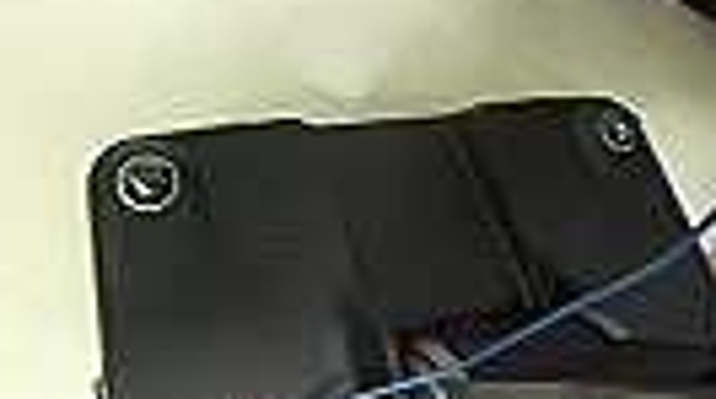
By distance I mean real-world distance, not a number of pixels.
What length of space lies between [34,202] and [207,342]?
0.43m

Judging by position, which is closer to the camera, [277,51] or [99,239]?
[99,239]

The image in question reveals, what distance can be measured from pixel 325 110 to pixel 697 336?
23.52 inches

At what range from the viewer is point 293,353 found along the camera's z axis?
40.6 cm

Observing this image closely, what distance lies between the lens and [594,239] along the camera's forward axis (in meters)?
0.55

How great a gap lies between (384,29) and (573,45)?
0.38 meters

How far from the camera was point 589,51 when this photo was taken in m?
0.99

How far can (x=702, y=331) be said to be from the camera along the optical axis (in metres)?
0.55

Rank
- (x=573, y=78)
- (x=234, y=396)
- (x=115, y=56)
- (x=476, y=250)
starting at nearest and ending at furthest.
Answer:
(x=234, y=396)
(x=476, y=250)
(x=115, y=56)
(x=573, y=78)

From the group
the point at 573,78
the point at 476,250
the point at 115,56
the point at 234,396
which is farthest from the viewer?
the point at 573,78

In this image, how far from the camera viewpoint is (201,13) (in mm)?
801

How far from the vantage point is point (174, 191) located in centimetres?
42.8

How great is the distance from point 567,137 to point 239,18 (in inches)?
21.53

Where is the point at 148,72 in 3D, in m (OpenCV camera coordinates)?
(-0.332, -0.200, 0.754)

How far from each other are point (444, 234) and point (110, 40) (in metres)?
0.60

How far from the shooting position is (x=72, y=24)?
0.74 m

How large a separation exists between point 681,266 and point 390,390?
400 millimetres

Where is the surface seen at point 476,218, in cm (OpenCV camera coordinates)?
(13.0, 2.1, 55.3)

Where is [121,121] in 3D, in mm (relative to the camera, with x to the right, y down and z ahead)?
(-364, -120, 729)

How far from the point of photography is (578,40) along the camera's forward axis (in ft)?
3.25

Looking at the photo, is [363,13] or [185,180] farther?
[363,13]

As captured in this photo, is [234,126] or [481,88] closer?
[234,126]

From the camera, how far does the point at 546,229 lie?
534 mm
